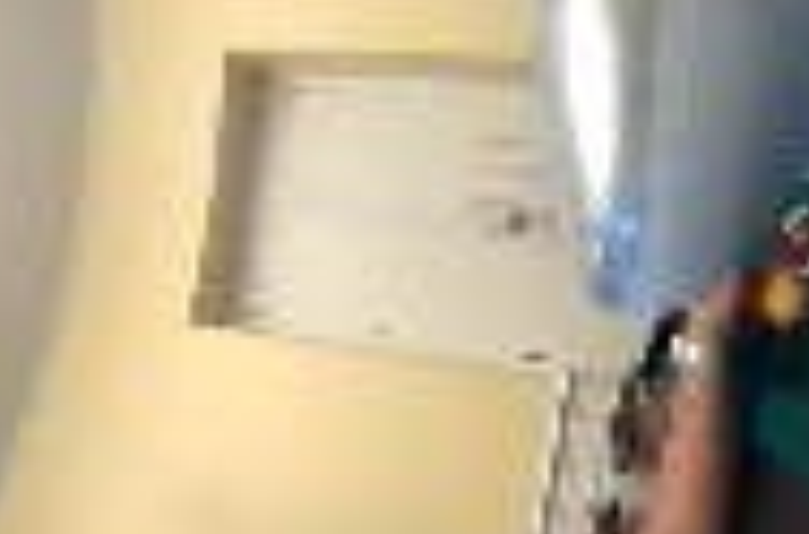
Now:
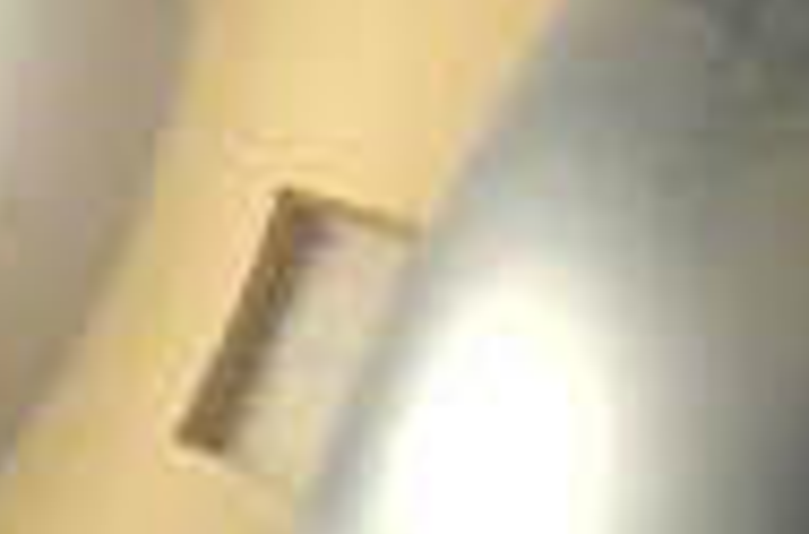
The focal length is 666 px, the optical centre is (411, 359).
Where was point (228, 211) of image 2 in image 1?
[181, 90]
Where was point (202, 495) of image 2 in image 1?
[228, 367]
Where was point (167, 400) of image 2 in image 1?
[174, 287]
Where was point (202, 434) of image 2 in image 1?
[211, 314]
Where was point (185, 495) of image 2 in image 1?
[212, 372]
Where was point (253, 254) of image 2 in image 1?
[218, 125]
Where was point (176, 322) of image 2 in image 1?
[159, 215]
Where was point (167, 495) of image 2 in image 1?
[195, 378]
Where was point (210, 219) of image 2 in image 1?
[165, 106]
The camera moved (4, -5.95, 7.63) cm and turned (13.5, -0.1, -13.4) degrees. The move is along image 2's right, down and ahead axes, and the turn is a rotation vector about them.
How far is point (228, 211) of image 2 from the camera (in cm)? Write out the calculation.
Same point in image 1: (181, 90)
Lens distortion: too large to triangulate
Depth by eye ≈ 358.0 cm
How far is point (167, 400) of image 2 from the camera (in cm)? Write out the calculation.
Same point in image 1: (174, 287)
Lens distortion: too large to triangulate
Depth by eye ≈ 339.5 cm
